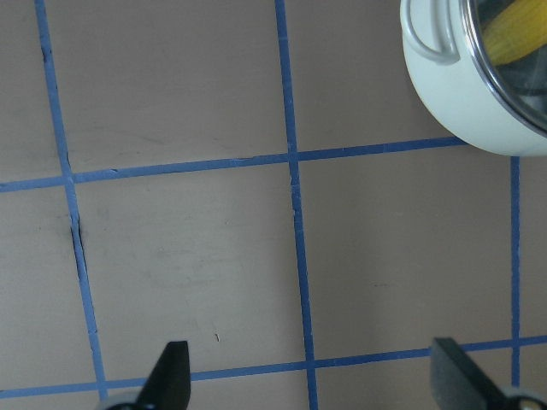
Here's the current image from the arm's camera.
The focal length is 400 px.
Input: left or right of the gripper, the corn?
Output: Right.
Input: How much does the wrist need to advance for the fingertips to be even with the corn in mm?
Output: 188 millimetres.
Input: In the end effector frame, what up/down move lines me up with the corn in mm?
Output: Up: 185 millimetres.
